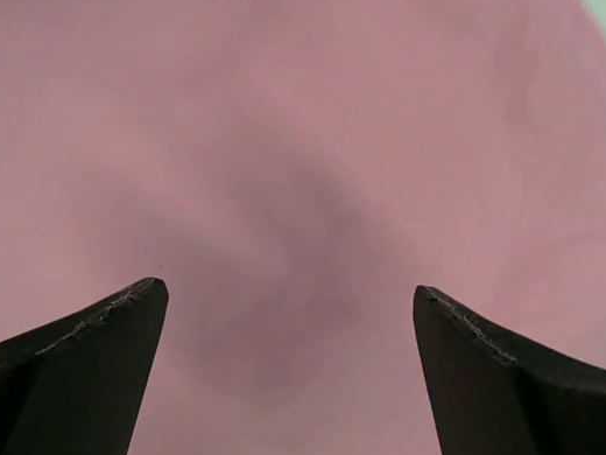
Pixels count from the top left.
Prompt: Who's closer to the camera, the point at (x=596, y=217) or the point at (x=493, y=350)?
Response: The point at (x=493, y=350), I think.

Prompt: Determine whether the point at (x=51, y=285) is located at a distance greater than 0.1 m from the camera. (yes/no)
Response: yes

Prompt: What distance is the point at (x=442, y=26) from the camera at?
Response: I'd estimate 0.264 m.

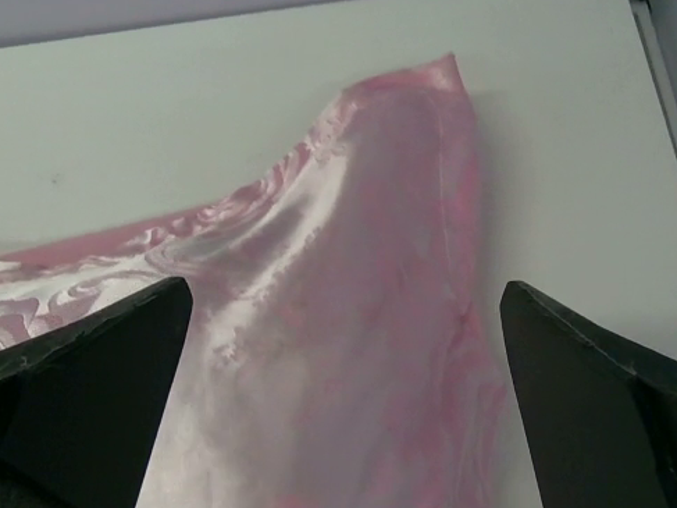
Prompt: Who's closer to the camera, the point at (x=556, y=181) or the point at (x=641, y=423)?
Response: The point at (x=641, y=423), I think.

Prompt: Determine whether the point at (x=88, y=422) is located at a distance greater than 0.05 m from the camera. (yes/no)
Response: yes

Prompt: What distance is the point at (x=417, y=9) from the camera at?
Response: I'd estimate 0.483 m.

